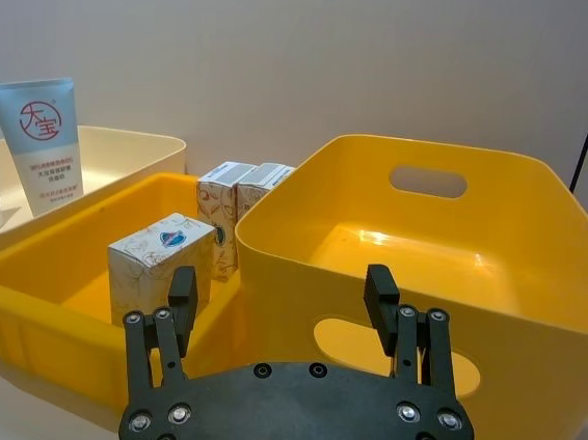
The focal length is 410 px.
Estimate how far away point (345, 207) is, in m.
0.482
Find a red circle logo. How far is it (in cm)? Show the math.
Location: (39, 116)
Opposite edges: (40, 101), (40, 139)
Span in the image = 139 - 101 = 38 px
Physical span: about 3.7 cm
Depth = focal length * physical span / span in the image = 410 * 3.7 / 38 = 39.9 cm
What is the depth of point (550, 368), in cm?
16.8
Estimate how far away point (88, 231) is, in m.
0.370
